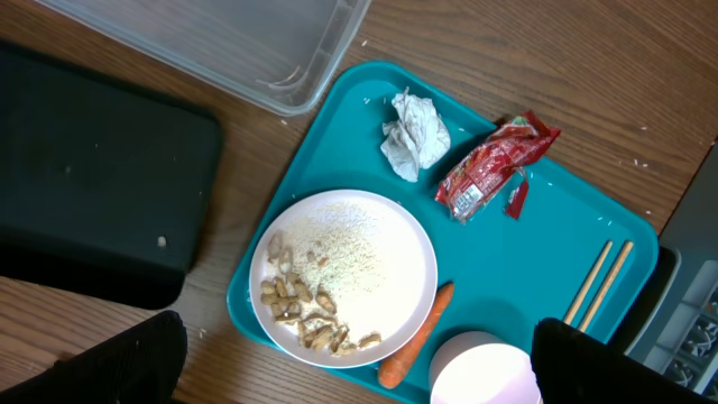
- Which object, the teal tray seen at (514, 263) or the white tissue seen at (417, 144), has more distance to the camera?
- the teal tray
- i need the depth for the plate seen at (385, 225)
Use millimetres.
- 366 millimetres
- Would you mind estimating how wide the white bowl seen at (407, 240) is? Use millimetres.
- 187 millimetres
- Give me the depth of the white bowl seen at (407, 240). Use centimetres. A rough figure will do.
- 37 centimetres
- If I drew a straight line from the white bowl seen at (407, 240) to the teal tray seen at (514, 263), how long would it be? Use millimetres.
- 129 millimetres
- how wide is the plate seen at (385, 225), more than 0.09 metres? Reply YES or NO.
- YES
